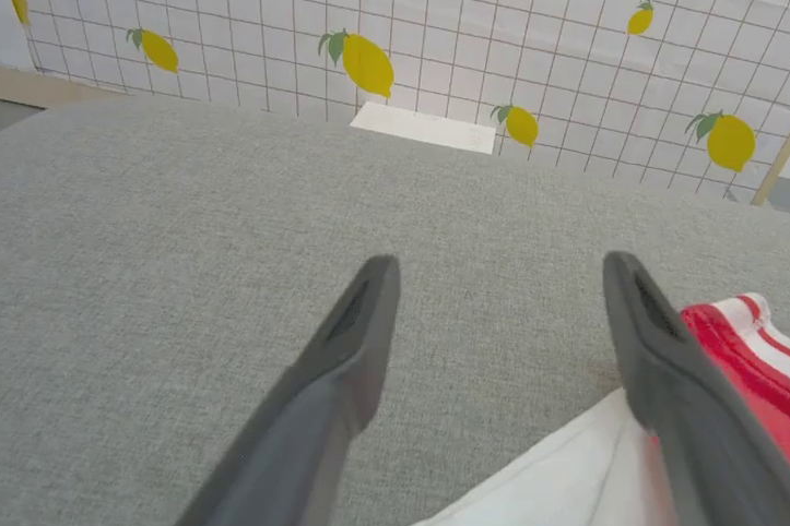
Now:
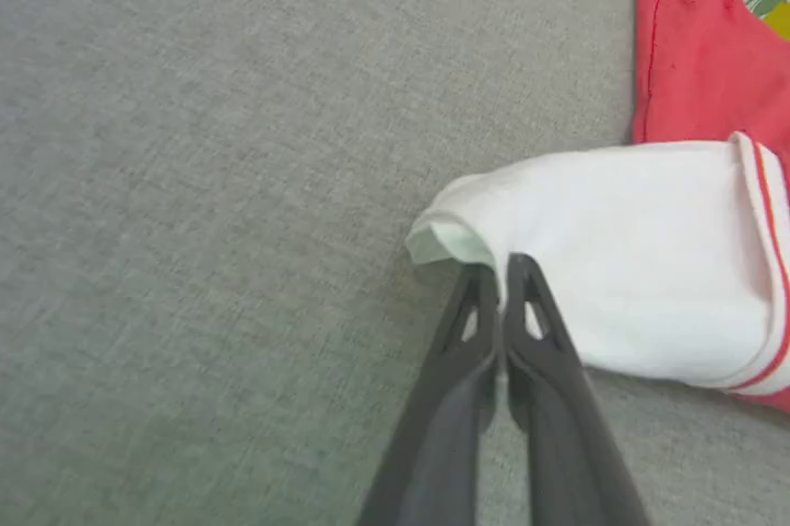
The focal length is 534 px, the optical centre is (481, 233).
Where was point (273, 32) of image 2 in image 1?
[183, 435]
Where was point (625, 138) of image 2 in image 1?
[572, 406]
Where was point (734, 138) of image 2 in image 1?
hidden
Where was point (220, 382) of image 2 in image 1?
out of view
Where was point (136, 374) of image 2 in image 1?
out of view
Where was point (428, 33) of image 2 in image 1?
hidden
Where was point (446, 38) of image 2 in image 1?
hidden
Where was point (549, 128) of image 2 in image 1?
[486, 433]
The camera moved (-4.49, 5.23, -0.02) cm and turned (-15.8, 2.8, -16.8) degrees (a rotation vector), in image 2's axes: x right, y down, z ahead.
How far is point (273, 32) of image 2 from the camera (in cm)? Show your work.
In image 1: (183, 435)
Lens distortion: small
With the camera's turn undone = (183, 435) rotated by (15.8, -2.8, 16.8) degrees = (137, 189)
Shift in y = 189 − 32 = 157 px
Pixels from centre = 189 − 233 = -44 px
Depth = (focal length × move down − pixels from centre × move ahead) ÷ shift = (534 × 5.23 − (-44) × (-0.02)) ÷ 157 = (2792.82 − 0.88) ÷ 157 = 2791.94 ÷ 157 = 17.8 cm
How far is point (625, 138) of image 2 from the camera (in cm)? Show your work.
In image 1: (572, 406)
Lens distortion: small
With the camera's turn undone = (572, 406) rotated by (15.8, -2.8, 16.8) degrees = (512, 268)
Shift in y = 268 − 138 = 130 px
Pixels from centre = 268 − 233 = 35 px
Depth = (focal length × move down − pixels from centre × move ahead) ÷ shift = (534 × 5.23 − 35 × (-0.02)) ÷ 130 = (2792.82 − (-0.7)) ÷ 130 = 2793.52 ÷ 130 = 21.5 cm
